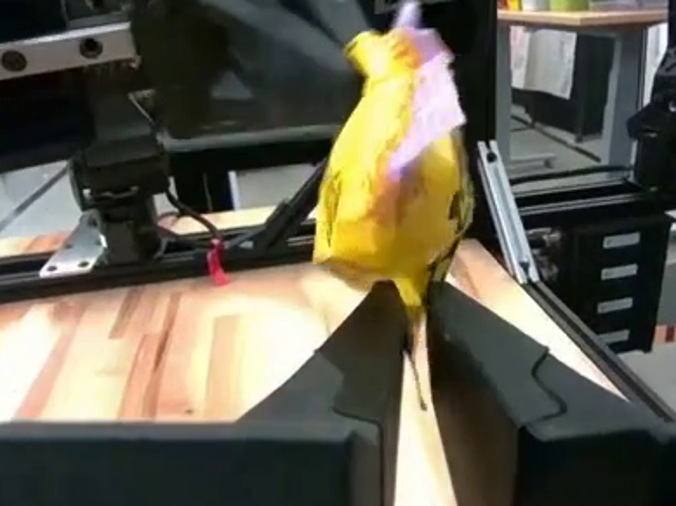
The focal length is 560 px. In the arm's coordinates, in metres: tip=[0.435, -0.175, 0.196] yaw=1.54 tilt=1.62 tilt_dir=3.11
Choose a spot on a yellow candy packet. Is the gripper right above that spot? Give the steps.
Yellow candy packet: pixel (395, 211)
Spot straight below the gripper: (414, 304)
Error right in the image ≈ -0.004 m
Error up in the image ≈ -0.009 m (measured in the arm's xy plane; from this camera angle, the point appears above the landing spot)
Image right, in the arm's axes = (cos(yaw), sin(yaw)) = (cos(1.54), sin(1.54)) = (0.031, 1.000)
Image up, in the arm's axes = (-sin(yaw), cos(yaw)) = (-1.000, 0.031)
Move = error right · image right + error up · image up = -0.004 · (0.031, 1.000) + (-0.009) · (-1.000, 0.031) = (0.009, -0.004) m
New position = tip + move = (0.435, -0.175) + (0.009, -0.004) = (0.444, -0.179) m
Length of the move = √(0.009² + (-0.004)²) = 0.010 m
Lined up (within 0.02 m)? 0.010 < 0.02, so yes
